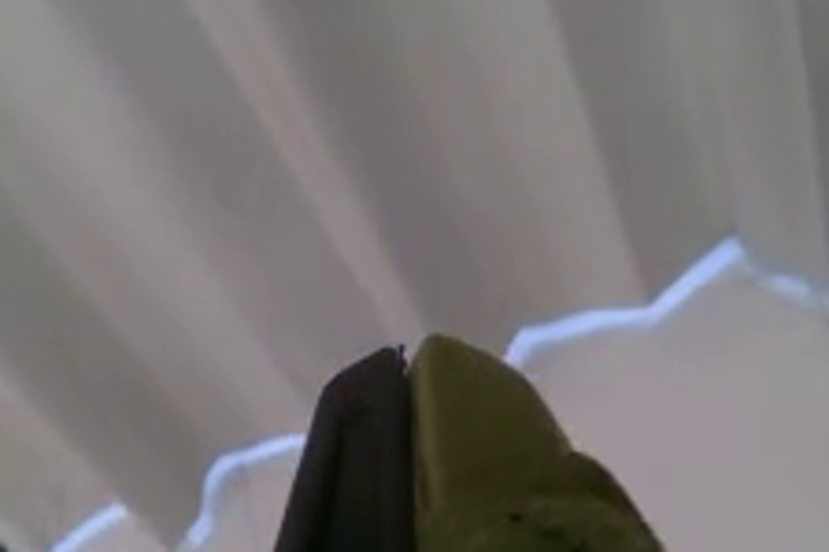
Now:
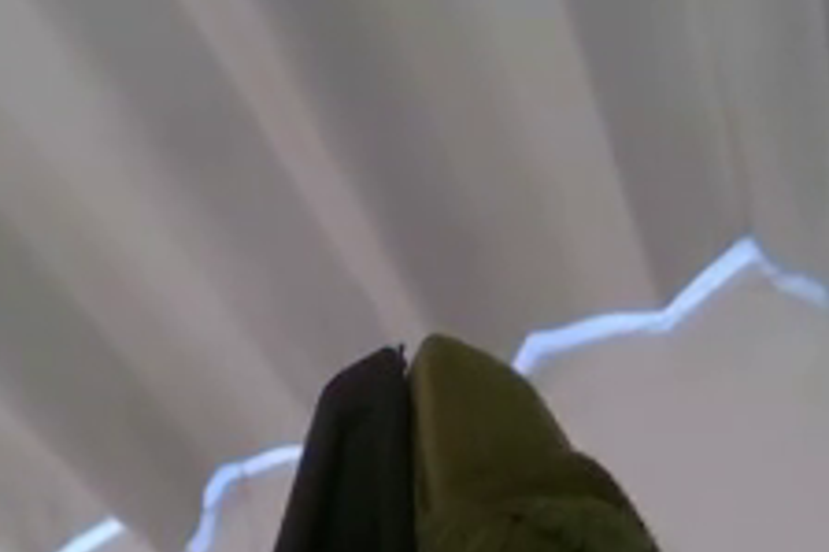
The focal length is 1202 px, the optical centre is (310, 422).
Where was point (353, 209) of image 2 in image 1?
[350, 200]
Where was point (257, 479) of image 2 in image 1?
[256, 467]
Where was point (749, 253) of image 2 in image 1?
[733, 252]
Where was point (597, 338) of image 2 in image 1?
[586, 333]
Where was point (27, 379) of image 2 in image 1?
[35, 363]
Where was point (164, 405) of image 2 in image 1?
[167, 393]
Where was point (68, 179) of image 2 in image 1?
[78, 168]
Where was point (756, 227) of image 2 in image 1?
[740, 227]
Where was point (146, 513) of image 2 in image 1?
[148, 498]
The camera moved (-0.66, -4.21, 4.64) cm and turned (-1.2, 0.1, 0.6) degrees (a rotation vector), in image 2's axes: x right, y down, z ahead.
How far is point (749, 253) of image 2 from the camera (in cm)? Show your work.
Match in image 1: (733, 252)
Lens distortion: small
Corrected for the turn = (733, 252) rotated by (1.2, -0.1, -0.6) degrees = (730, 222)
Parallax in y = 222 - 253 = -31 px
Pixels from centre = 222 - 422 = -200 px
Depth = (focal length * move down - pixels from centre * move ahead) / parallax = (1202 * (-4.21) - (-200) * 4.64) / (-31) = (-5060.42 - (-928)) / (-31) = -4132.42 / (-31) = 133.3 cm
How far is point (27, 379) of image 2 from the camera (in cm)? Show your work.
Match in image 1: (35, 363)
Lens distortion: small
Corrected for the turn = (35, 363) rotated by (1.2, -0.1, -0.6) degrees = (32, 341)
Parallax in y = 341 - 379 = -38 px
Pixels from centre = 341 - 422 = -81 px
Depth = (focal length * move down - pixels from centre * move ahead) / parallax = (1202 * (-4.21) - (-81) * 4.64) / (-38) = (-5060.42 - (-375.84)) / (-38) = -4684.58 / (-38) = 123.3 cm
